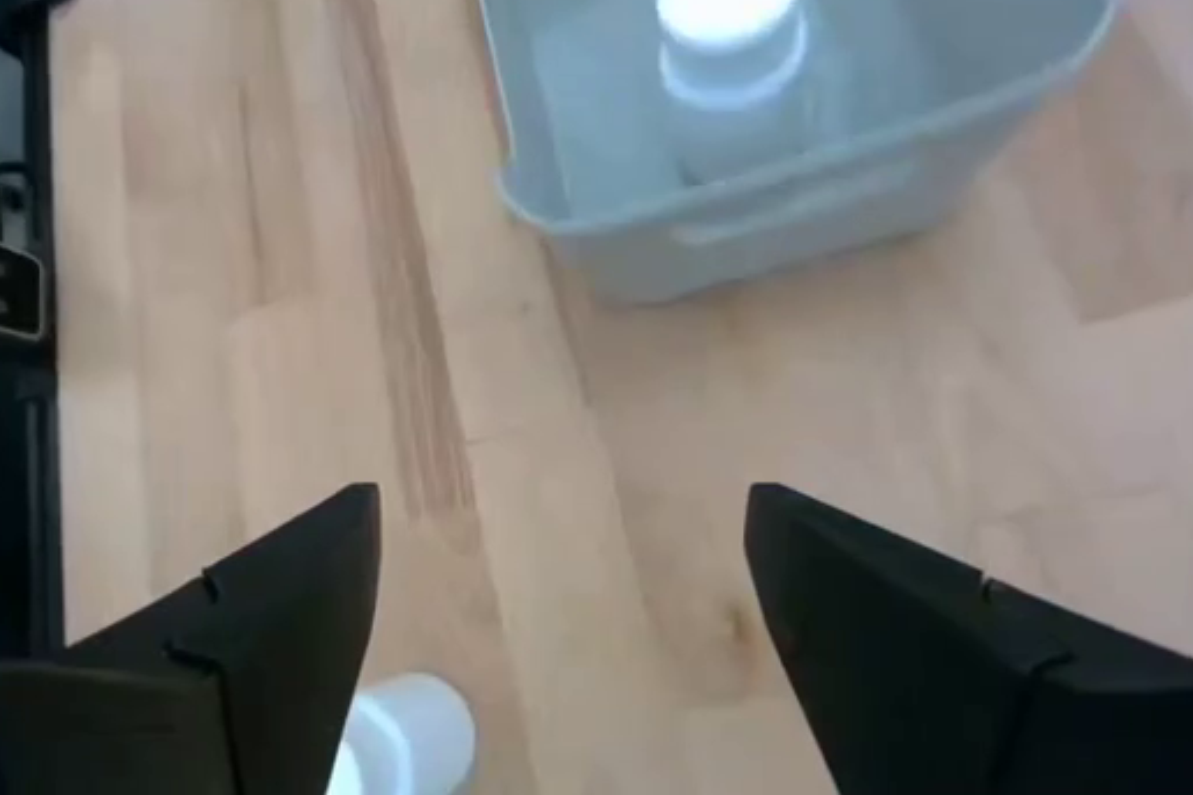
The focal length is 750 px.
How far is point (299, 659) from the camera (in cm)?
7.5
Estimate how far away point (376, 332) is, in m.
0.285
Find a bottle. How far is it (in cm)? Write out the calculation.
Pixel: (733, 24)
Endpoints: (661, 73), (802, 73)
Apparent size = 802 - 661 = 141 px
Physical size: about 3.7 cm
Distance = focal length * physical size / apparent size = 750 * 3.7 / 141 = 19.7 cm
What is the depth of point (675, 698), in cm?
22.1
